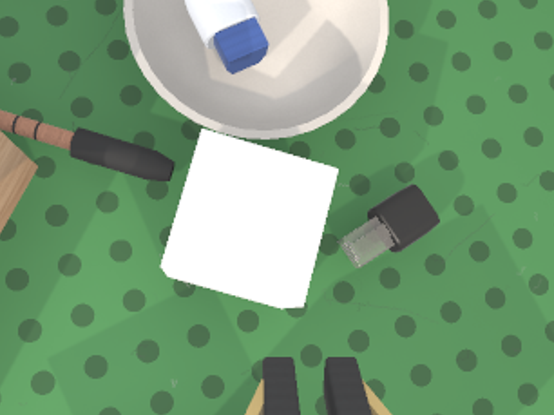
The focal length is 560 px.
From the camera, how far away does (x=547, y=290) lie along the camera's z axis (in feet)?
0.692

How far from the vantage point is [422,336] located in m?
0.201

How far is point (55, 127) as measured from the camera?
0.620ft

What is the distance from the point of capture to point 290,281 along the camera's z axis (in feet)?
0.512

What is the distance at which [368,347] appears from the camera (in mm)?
197

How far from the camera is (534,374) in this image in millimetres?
204
